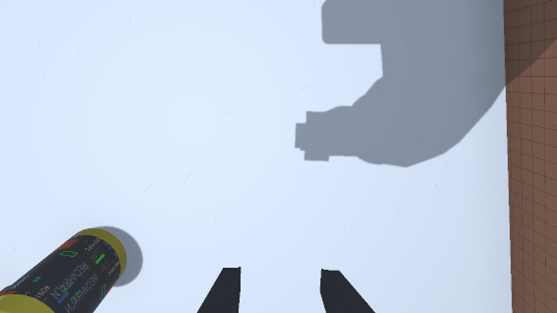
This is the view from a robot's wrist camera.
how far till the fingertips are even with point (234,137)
~194 millimeters

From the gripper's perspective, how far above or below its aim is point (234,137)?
Up: 26 millimeters

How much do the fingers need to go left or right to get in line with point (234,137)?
Left: 32 millimeters

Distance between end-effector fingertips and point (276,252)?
~216 millimeters

